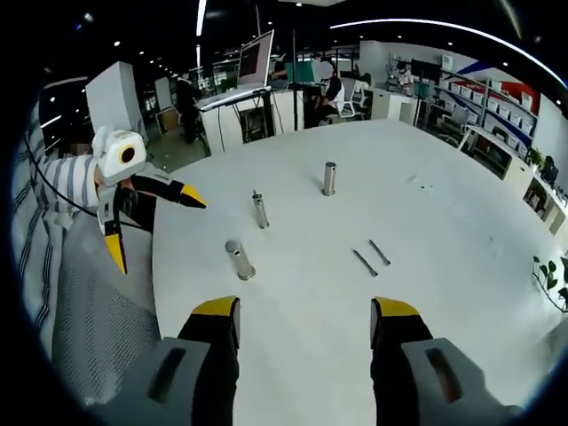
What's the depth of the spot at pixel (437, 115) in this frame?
The spot at pixel (437, 115) sits about 127 in away.
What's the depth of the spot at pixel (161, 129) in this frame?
The spot at pixel (161, 129) sits about 145 in away.
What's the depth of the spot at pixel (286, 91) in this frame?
The spot at pixel (286, 91) sits about 67 in away.
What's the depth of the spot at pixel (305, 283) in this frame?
The spot at pixel (305, 283) sits about 9 in away.
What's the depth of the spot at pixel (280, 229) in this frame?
The spot at pixel (280, 229) sits about 12 in away.
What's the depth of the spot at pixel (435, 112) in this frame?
The spot at pixel (435, 112) sits about 128 in away.
